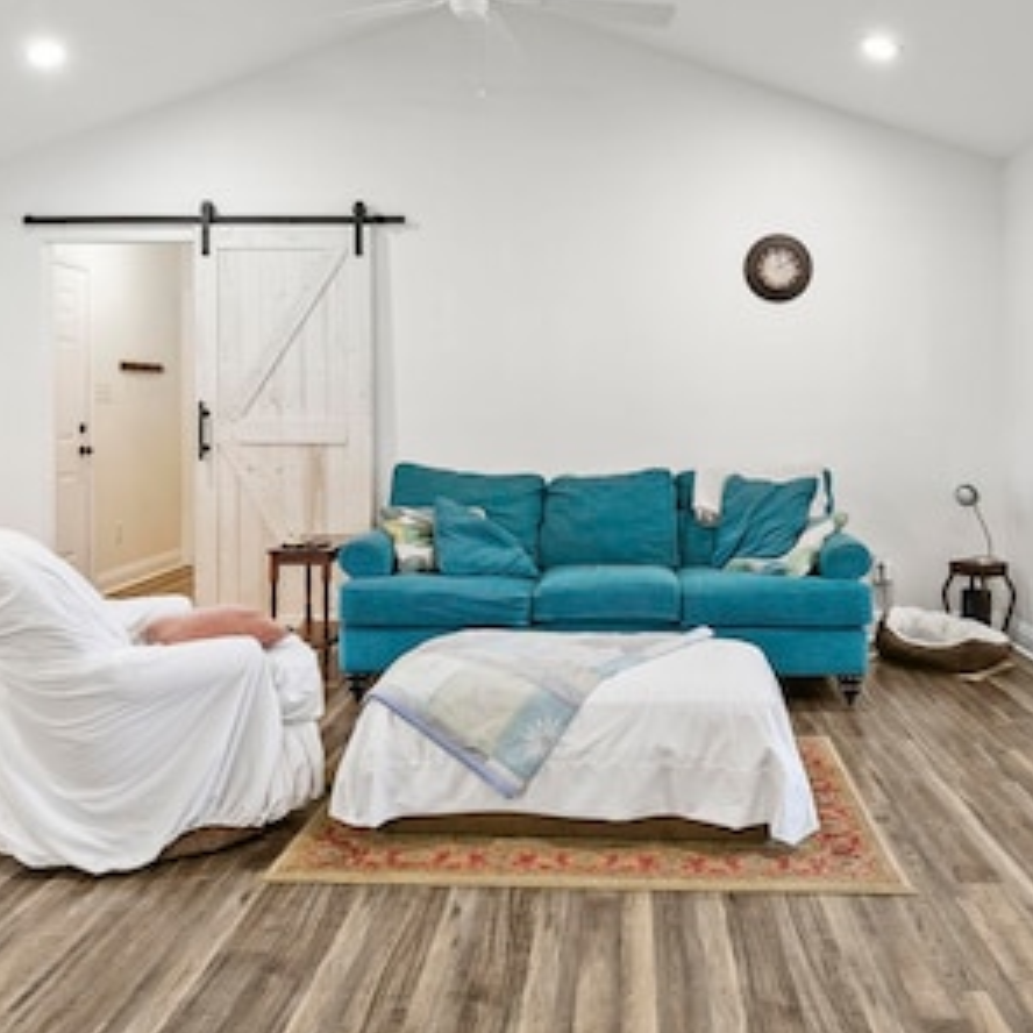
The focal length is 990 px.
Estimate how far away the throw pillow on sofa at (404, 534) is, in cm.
459.4
